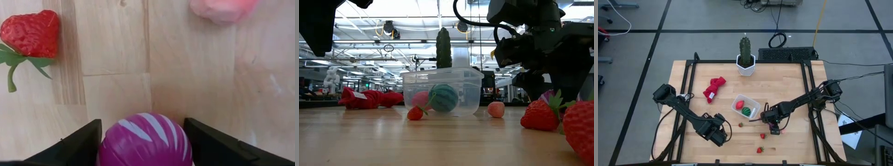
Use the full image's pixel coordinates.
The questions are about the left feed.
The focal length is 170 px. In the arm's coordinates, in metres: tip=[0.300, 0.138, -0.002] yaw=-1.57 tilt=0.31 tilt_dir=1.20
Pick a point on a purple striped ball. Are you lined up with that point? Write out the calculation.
Purple striped ball: at (144, 151)
Where the gripper would land: (142, 125)
Gap right in the picture: about 0.008 m
Gap up in the picture: about 0.002 m
Picture right, in the arm's axes = (cos(yaw), sin(yaw)) = (cos(-1.57), sin(-1.57)) = (0.001, -1.000)
Picture up, in the arm's axes = (-sin(yaw), cos(yaw)) = (1.000, 0.001)
Move = gap right * picture right + gap up * picture up = 0.008 * (0.001, -1.000) + 0.002 * (1.000, 0.001) = (0.002, -0.008) m
Target = tip + move = (0.300, 0.138) + (0.002, -0.008) = (0.302, 0.130) m
Distance to move = sqrt(0.002^2 + (-0.008)^2) = 0.008 m
Lined up (within 0.02 m)? 0.008 < 0.02, so yes
